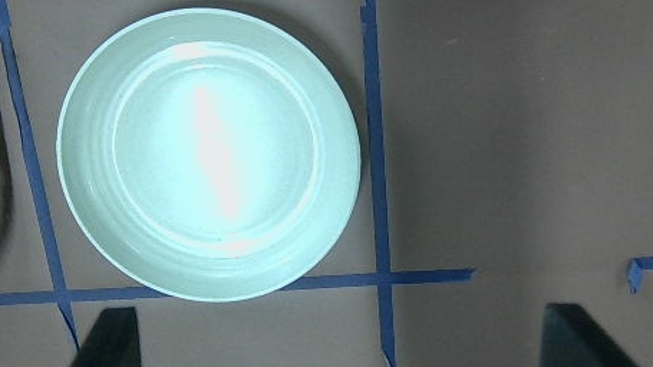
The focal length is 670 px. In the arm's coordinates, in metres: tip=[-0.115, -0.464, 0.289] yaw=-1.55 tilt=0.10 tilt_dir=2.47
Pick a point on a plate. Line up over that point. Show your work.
Plate: at (208, 142)
Where the gripper would land: (345, 101)
Offset right in the picture ≈ -0.091 m
Offset up in the picture ≈ -0.030 m
Picture right, in the arm's axes = (cos(yaw), sin(yaw)) = (cos(-1.55), sin(-1.55)) = (0.021, -1.000)
Picture up, in the arm's axes = (-sin(yaw), cos(yaw)) = (1.000, 0.021)
Move = offset right × picture right + offset up × picture up = -0.091 × (0.021, -1.000) + (-0.030) × (1.000, 0.021) = (-0.032, 0.090) m
New position = tip + move = (-0.115, -0.464) + (-0.032, 0.090) = (-0.147, -0.374) m
Distance to move = √((-0.032)² + 0.090²) = 0.096 m
Already lined up (within 0.02 m)? 0.096 ≥ 0.02, so no
